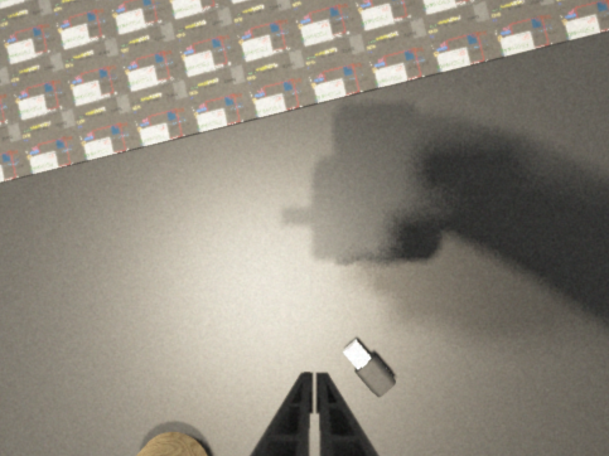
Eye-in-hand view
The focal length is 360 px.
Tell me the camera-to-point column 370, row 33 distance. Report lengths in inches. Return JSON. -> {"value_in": 34.9}
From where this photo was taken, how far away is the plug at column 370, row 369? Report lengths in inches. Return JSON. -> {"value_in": 9.7}
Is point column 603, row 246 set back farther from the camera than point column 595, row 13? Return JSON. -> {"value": false}
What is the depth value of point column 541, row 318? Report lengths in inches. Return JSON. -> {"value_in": 9.9}
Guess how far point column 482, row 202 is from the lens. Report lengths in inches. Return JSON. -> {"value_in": 10.1}
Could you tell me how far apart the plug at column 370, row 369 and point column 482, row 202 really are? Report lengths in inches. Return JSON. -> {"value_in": 5.5}
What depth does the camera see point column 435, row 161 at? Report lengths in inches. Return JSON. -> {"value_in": 10.2}
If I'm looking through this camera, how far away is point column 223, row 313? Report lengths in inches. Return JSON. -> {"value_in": 10.5}
